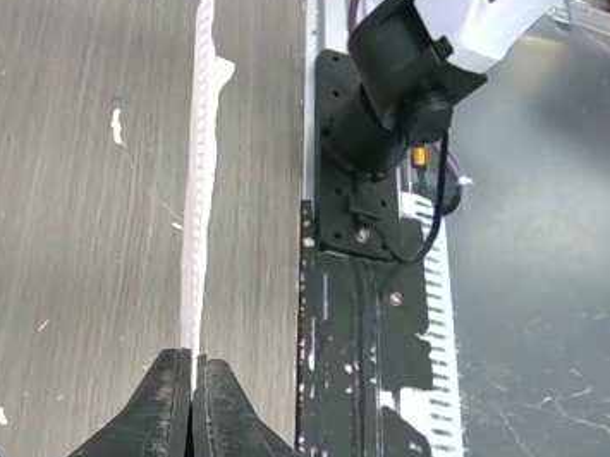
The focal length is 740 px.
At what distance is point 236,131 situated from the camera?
0.601 m

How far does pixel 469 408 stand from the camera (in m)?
0.566

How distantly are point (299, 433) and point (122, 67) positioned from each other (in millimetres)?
313

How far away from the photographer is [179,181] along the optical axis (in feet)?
1.820

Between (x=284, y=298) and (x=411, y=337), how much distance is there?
0.341 feet

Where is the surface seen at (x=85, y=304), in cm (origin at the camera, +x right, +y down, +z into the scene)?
(-14.6, 5.1, 47.5)

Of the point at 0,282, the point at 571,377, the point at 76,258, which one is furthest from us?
the point at 571,377

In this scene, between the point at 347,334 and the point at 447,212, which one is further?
the point at 447,212

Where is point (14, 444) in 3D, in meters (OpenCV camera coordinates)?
(-0.172, 0.128, 0.414)

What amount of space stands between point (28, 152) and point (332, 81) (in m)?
0.273

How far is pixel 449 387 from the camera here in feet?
1.860

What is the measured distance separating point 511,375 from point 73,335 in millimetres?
339

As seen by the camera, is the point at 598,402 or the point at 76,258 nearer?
the point at 76,258

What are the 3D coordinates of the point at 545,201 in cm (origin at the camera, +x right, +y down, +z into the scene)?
(21.4, -2.2, 71.4)

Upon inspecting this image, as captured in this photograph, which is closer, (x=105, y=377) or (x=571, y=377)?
(x=105, y=377)

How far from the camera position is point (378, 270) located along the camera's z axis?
0.591 m

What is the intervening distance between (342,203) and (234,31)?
0.604 ft

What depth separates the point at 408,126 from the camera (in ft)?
1.769

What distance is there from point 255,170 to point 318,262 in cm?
8.8

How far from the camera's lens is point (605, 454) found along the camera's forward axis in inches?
23.61

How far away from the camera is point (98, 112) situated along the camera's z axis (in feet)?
1.815

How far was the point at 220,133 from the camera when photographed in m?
0.596

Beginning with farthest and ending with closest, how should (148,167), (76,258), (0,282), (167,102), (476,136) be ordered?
(476,136) → (167,102) → (148,167) → (76,258) → (0,282)
